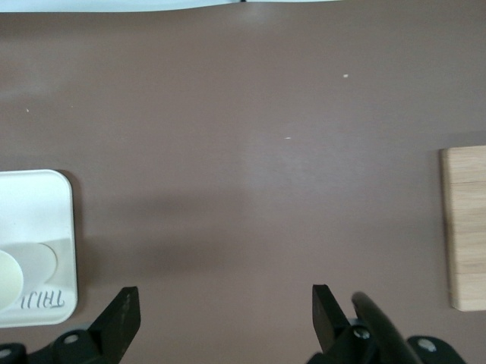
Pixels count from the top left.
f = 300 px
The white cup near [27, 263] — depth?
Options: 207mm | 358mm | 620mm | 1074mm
358mm
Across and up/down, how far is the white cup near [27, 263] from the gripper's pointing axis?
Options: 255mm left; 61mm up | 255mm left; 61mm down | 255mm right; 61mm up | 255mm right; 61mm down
255mm left; 61mm down
